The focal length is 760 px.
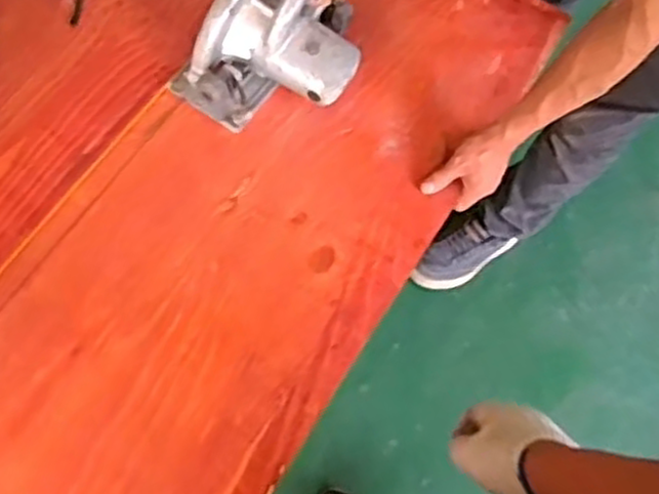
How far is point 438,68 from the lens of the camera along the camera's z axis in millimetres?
1151

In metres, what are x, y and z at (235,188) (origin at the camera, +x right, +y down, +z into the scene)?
(-0.130, -0.082, 1.038)

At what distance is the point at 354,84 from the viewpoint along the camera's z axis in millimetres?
1112

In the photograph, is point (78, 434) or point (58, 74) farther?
point (58, 74)

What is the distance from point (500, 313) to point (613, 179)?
398 millimetres

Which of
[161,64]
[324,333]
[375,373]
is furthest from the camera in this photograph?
[375,373]

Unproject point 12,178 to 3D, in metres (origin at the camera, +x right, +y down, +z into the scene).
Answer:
(-0.429, -0.091, 0.978)

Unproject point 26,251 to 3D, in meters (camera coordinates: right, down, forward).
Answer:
(-0.393, 0.007, 0.944)

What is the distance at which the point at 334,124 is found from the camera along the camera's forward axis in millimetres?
1088

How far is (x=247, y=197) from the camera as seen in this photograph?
1.03 metres

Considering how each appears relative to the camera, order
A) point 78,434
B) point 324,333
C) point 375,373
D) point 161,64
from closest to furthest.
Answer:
point 78,434
point 324,333
point 161,64
point 375,373

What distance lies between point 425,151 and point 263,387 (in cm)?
41.0

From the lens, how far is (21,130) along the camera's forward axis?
3.289 ft

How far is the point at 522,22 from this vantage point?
121.8 cm

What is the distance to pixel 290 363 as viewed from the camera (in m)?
0.96

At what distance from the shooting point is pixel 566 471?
0.64m

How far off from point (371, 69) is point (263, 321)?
0.41m

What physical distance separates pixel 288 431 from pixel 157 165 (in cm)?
39.5

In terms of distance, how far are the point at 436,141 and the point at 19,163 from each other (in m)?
0.58

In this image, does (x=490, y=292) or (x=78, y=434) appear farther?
(x=490, y=292)

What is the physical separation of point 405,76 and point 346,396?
0.63 metres

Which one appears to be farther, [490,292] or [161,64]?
[490,292]

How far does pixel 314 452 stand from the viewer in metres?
1.42
